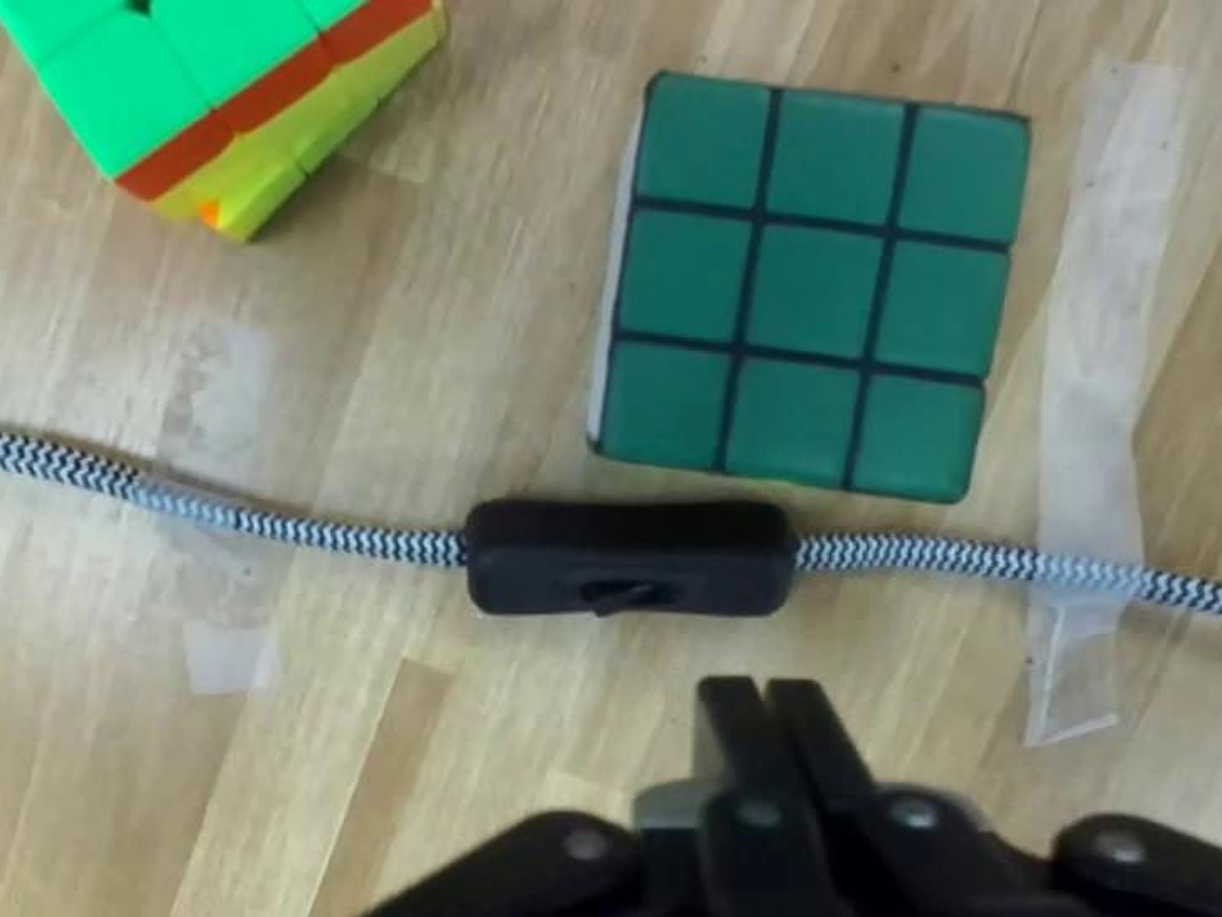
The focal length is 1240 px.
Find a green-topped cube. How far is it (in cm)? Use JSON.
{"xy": [820, 204], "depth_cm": 17.4}
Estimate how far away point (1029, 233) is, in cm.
22.8
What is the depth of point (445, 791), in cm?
24.5
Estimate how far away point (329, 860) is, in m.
0.248
